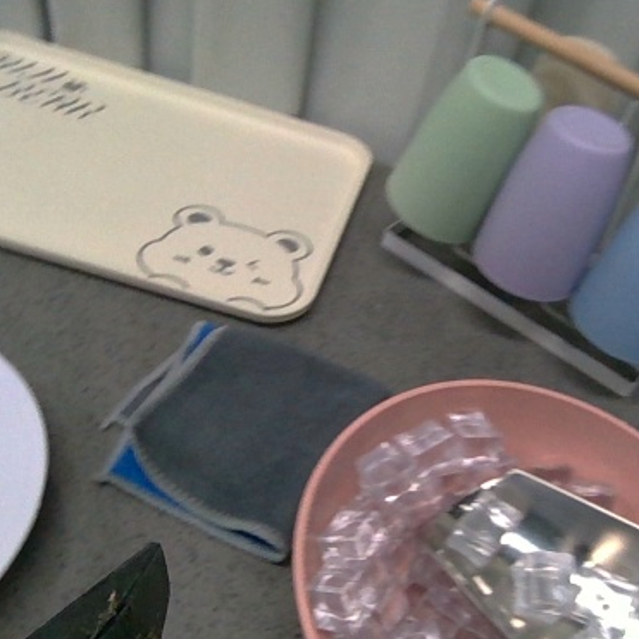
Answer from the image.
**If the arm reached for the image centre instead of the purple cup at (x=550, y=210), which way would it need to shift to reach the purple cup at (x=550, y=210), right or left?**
right

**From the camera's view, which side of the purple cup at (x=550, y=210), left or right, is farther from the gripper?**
right

